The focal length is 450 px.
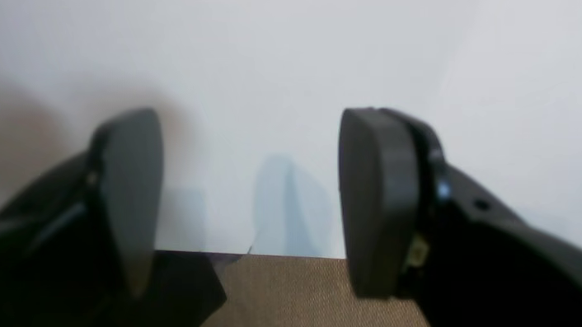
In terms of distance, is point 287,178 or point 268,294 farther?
point 268,294

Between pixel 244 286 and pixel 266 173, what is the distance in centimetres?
88.8

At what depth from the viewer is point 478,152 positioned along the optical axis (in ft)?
0.624

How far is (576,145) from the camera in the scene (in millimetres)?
182

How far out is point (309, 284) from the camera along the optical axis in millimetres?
1012

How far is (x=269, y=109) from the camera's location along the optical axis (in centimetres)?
20.5

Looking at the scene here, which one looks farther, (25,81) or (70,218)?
(25,81)

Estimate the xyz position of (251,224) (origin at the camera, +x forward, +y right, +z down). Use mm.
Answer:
(218, -20, 30)

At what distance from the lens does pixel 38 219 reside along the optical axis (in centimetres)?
7.1

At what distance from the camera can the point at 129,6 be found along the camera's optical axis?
0.209 meters

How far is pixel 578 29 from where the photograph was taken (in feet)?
0.572

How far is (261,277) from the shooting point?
103.3cm

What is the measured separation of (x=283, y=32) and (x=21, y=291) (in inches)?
6.15

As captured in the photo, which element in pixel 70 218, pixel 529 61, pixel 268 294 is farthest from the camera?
pixel 268 294

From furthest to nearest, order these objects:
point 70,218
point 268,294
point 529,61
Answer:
point 268,294, point 529,61, point 70,218

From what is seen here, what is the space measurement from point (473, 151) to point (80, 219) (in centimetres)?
16.0

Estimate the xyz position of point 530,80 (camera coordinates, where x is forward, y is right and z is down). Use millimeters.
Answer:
(181, 93, -32)

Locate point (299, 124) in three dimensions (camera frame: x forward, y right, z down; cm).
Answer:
(20.4, 0.3, -1.7)

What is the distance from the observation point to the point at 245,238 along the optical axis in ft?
0.724

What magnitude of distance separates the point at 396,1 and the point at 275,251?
125 mm

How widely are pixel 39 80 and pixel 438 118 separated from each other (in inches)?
7.83

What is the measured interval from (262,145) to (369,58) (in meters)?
0.061

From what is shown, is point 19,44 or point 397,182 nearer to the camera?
point 397,182
